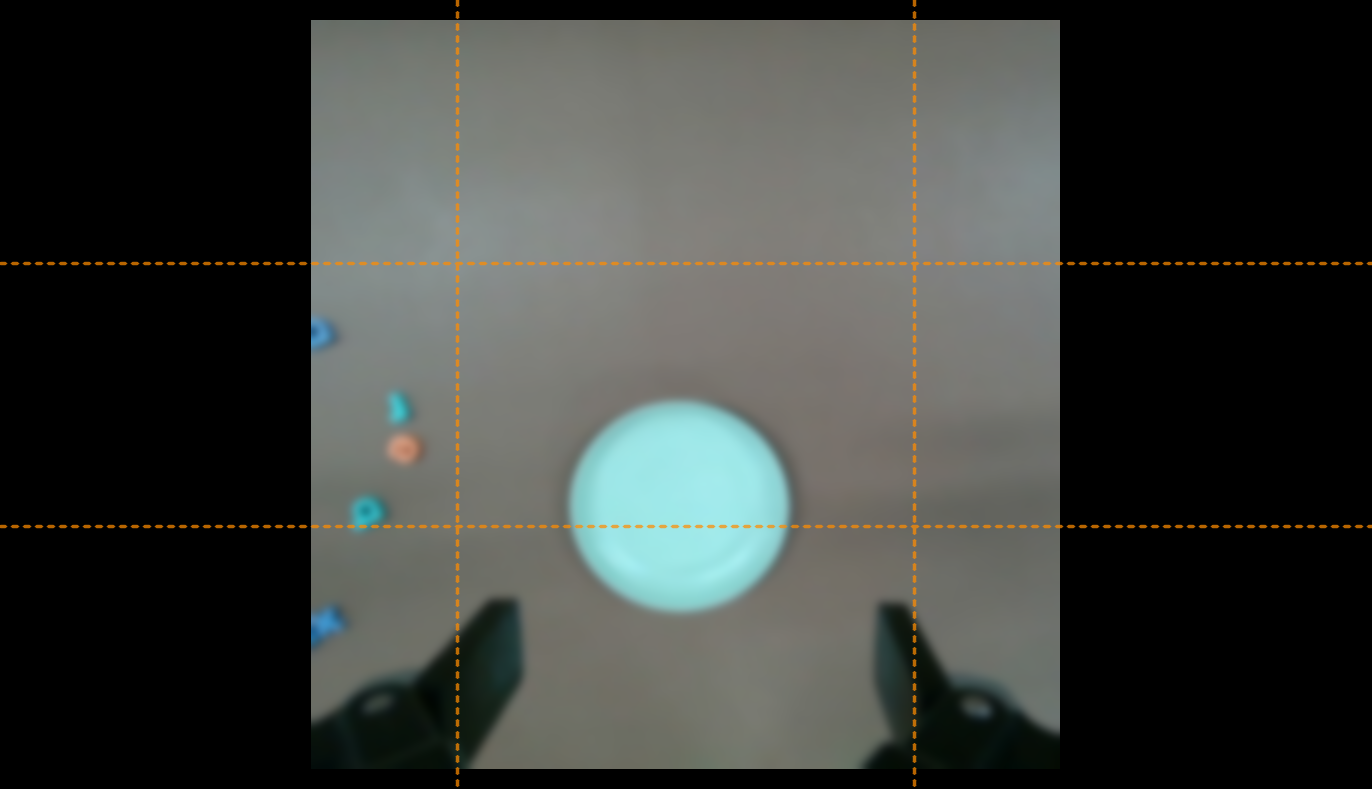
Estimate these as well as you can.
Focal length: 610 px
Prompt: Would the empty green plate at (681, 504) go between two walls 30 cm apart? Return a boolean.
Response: True

